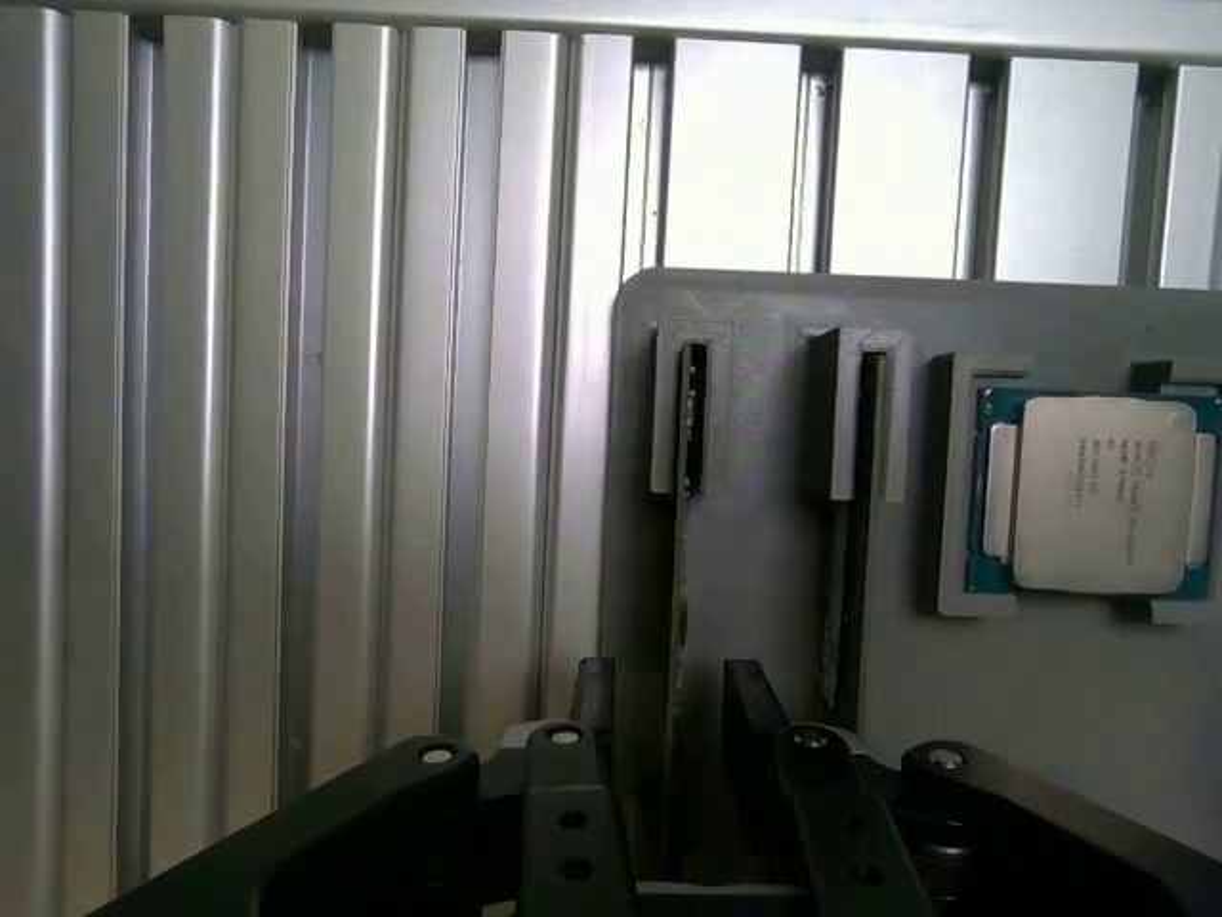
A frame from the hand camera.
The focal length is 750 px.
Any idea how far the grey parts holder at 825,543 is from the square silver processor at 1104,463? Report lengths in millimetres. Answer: Just about 61 millimetres.
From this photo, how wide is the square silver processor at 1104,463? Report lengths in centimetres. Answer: Maybe 3.8 centimetres.
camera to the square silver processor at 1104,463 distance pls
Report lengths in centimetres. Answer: It's about 15.9 centimetres away.
